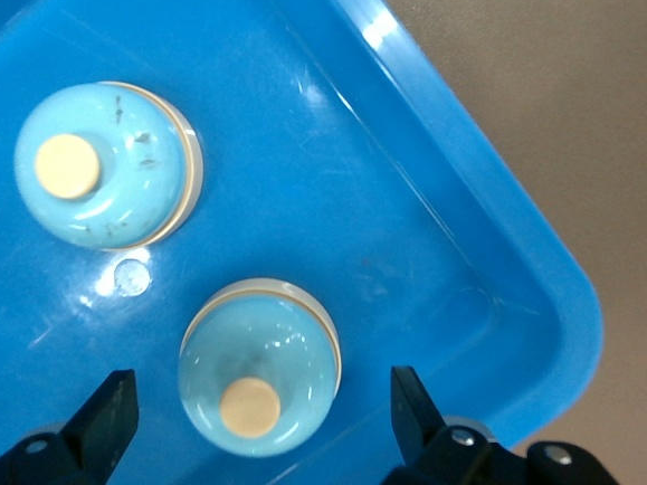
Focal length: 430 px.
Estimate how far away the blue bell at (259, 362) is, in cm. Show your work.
Real span ≈ 6.4 cm
Edge pixels: (259, 278), (259, 457)
Span in pixels = 457 - 278 = 179 px
Distance from the camera = focal length * real span / span in pixels = 430 * 6.4 / 179 = 15.4 cm
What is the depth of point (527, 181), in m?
0.174
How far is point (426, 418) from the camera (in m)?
0.115
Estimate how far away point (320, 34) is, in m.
0.157
